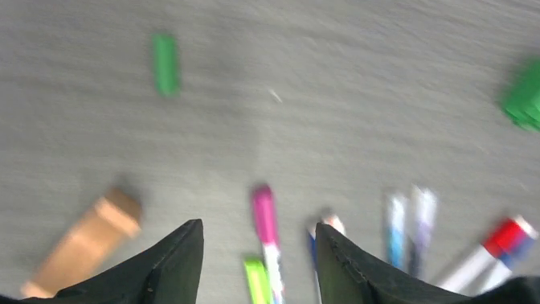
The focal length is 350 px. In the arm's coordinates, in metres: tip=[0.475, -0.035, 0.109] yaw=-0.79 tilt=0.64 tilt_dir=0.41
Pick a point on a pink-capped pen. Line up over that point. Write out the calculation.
Pink-capped pen: pixel (262, 199)
Where the gripper would land: (225, 178)
Error right in the image ≈ 0.022 m
Error up in the image ≈ -0.013 m
Image right, in the arm's axes = (cos(yaw), sin(yaw)) = (cos(-0.79), sin(-0.79)) = (0.704, -0.710)
Image up, in the arm's axes = (-sin(yaw), cos(yaw)) = (0.710, 0.704)
Move = error right × image right + error up × image up = 0.022 × (0.704, -0.710) + (-0.013) × (0.710, 0.704) = (0.006, -0.025) m
New position = tip + move = (0.475, -0.035) + (0.006, -0.025) = (0.481, -0.060) m
Length of the move = √(0.006² + (-0.025)²) = 0.026 m
Lined up to begin with (within 0.02 m)? 0.026 ≥ 0.02, so no
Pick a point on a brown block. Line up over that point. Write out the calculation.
Brown block: pixel (108, 224)
Where the gripper would land: (225, 178)
Error right in the image ≈ -0.072 m
Error up in the image ≈ -0.019 m
Image right, in the arm's axes = (cos(yaw), sin(yaw)) = (cos(-0.79), sin(-0.79)) = (0.704, -0.710)
Image up, in the arm's axes = (-sin(yaw), cos(yaw)) = (0.710, 0.704)
Move = error right × image right + error up × image up = -0.072 × (0.704, -0.710) + (-0.019) × (0.710, 0.704) = (-0.064, 0.038) m
New position = tip + move = (0.475, -0.035) + (-0.064, 0.038) = (0.411, 0.003) m
Length of the move = √((-0.064)² + 0.038²) = 0.074 m
Lined up to begin with (within 0.02 m)? 0.074 ≥ 0.02, so no
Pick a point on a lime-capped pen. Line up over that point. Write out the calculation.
Lime-capped pen: pixel (257, 277)
Where the gripper would land: (225, 178)
Error right in the image ≈ 0.020 m
Error up in the image ≈ -0.073 m
Image right, in the arm's axes = (cos(yaw), sin(yaw)) = (cos(-0.79), sin(-0.79)) = (0.704, -0.710)
Image up, in the arm's axes = (-sin(yaw), cos(yaw)) = (0.710, 0.704)
Move = error right × image right + error up × image up = 0.020 × (0.704, -0.710) + (-0.073) × (0.710, 0.704) = (-0.038, -0.066) m
New position = tip + move = (0.475, -0.035) + (-0.038, -0.066) = (0.437, -0.101) m
Length of the move = √((-0.038)² + (-0.066)²) = 0.076 m
Lined up to begin with (within 0.02 m)? 0.076 ≥ 0.02, so no
